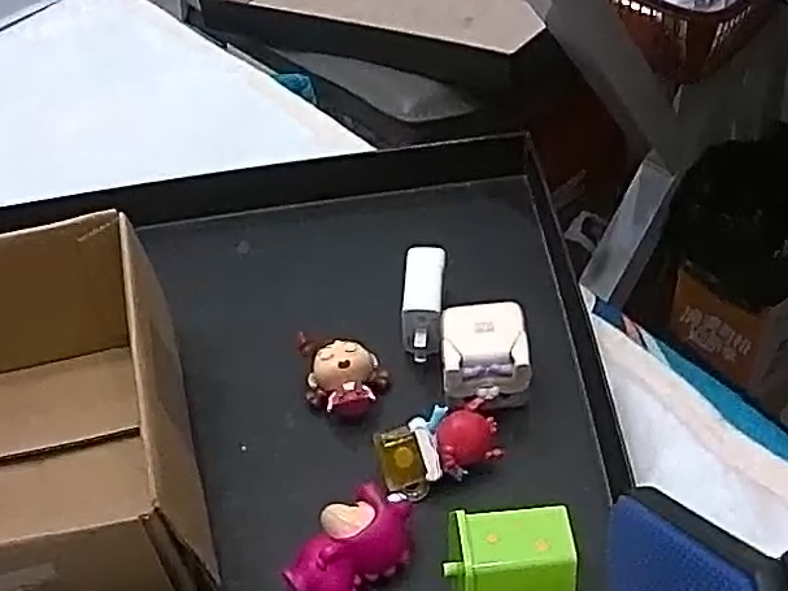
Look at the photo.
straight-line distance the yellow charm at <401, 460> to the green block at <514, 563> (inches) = 3.5
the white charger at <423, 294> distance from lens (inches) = 19.3
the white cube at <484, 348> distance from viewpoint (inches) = 17.7
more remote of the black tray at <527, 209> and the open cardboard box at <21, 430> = black tray
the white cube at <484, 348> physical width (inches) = 1.6
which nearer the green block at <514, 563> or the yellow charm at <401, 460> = green block
